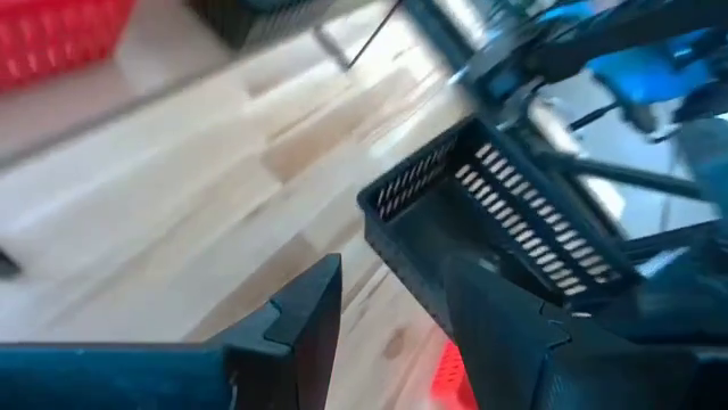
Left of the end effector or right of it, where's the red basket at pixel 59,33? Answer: left
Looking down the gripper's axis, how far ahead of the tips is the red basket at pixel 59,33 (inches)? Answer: 2.4 inches
